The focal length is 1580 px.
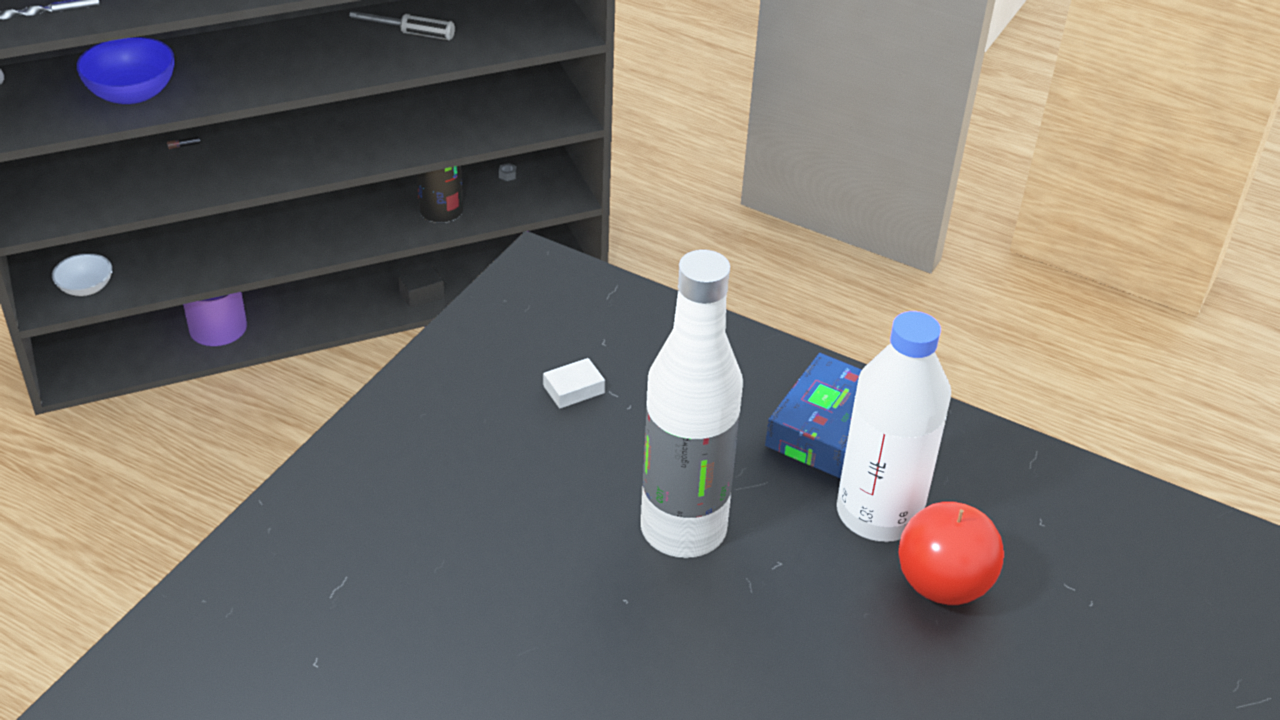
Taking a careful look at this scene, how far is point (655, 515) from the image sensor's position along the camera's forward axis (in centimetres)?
106.0

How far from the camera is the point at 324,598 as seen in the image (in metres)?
1.039

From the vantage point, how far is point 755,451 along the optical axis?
3.780 ft

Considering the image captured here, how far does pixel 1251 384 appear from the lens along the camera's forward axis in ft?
7.964

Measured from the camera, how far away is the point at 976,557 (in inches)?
39.91

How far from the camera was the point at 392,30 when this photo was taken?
88.63 inches

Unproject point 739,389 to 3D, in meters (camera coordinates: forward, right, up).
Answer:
(0.996, 0.063, -0.019)

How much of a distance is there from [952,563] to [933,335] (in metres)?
0.148

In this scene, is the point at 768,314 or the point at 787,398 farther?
the point at 768,314

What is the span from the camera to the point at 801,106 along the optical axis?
252.8 centimetres

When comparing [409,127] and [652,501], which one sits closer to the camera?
[652,501]

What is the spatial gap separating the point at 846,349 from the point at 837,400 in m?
1.314

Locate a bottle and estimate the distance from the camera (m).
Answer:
(895, 432), 1.022 m

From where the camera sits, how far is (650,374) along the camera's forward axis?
1.001 m

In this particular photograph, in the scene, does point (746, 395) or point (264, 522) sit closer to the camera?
point (264, 522)

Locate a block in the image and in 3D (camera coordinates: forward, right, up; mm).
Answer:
(574, 383), at (1177, -49, -18)

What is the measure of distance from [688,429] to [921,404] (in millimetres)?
151

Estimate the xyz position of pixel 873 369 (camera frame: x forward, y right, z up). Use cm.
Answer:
(102.3, 15.1, -0.6)

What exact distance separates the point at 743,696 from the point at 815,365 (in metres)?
0.287
